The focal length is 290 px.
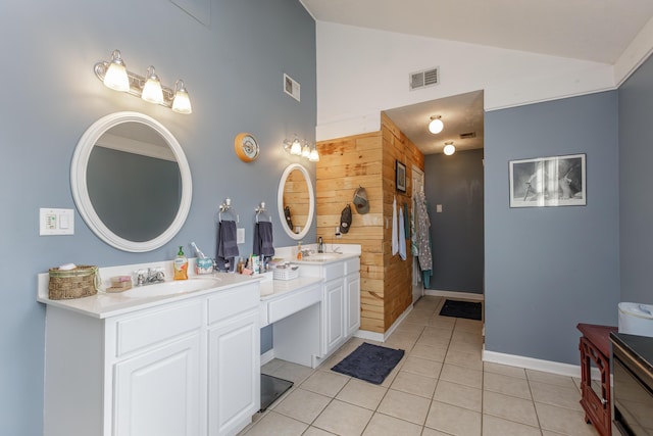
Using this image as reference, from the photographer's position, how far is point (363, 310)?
127 inches

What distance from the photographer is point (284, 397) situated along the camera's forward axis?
2.13 metres

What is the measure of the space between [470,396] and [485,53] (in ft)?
9.58

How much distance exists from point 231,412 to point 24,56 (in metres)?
2.05

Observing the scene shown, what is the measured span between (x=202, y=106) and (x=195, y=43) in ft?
1.47

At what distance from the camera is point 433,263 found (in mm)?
5051

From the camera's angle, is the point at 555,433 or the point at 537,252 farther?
the point at 537,252

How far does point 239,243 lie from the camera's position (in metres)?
2.41

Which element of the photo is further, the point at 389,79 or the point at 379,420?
the point at 389,79

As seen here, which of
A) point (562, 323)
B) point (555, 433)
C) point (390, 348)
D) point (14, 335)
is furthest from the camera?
point (390, 348)

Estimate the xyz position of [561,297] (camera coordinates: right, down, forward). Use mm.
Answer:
(1976, 669, 2428)

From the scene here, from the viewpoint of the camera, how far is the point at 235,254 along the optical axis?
2.23 m

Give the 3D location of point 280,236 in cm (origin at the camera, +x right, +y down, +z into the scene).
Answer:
(-47, 19, 291)

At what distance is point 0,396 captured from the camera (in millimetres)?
1251

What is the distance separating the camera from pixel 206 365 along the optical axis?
59.4 inches

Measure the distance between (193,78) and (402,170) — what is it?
8.66ft

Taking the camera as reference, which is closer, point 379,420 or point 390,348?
point 379,420

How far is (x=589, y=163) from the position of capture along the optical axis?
2338mm

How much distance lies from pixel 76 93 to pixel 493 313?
341 centimetres

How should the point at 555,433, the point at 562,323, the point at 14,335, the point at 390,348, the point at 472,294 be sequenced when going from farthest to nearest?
1. the point at 472,294
2. the point at 390,348
3. the point at 562,323
4. the point at 555,433
5. the point at 14,335

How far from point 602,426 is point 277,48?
3.76 metres

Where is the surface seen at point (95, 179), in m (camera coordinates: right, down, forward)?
(-1.25, -0.21, 1.56)

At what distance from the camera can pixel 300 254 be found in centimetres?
302
